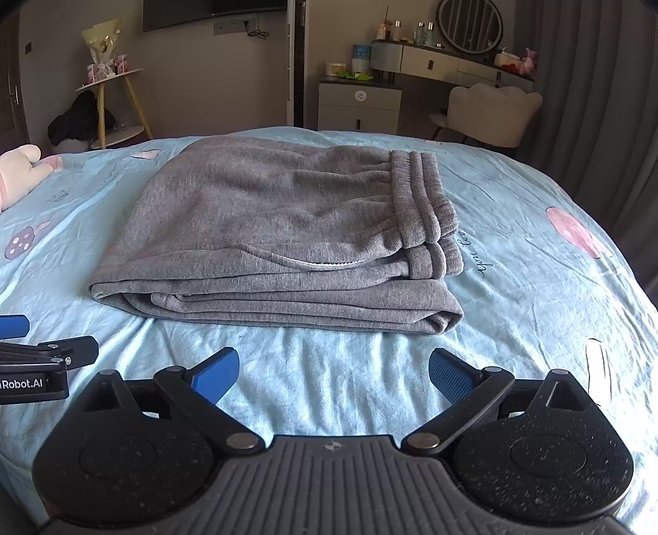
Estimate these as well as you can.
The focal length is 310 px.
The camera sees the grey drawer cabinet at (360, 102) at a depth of 127 centimeters.
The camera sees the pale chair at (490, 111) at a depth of 106 centimeters.
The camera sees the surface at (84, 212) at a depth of 36 centimeters.
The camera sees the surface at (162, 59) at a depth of 133 centimeters.
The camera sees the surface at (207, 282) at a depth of 22 centimeters.
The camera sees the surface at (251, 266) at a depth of 21 centimeters.
